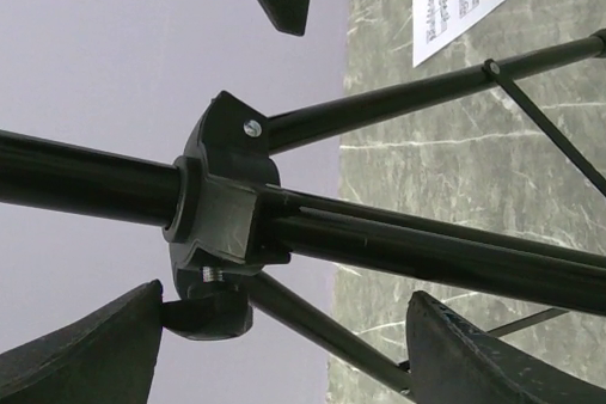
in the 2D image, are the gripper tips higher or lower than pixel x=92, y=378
Higher
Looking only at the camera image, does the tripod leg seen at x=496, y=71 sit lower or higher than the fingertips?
Higher
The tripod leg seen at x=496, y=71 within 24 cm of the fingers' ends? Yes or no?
Yes
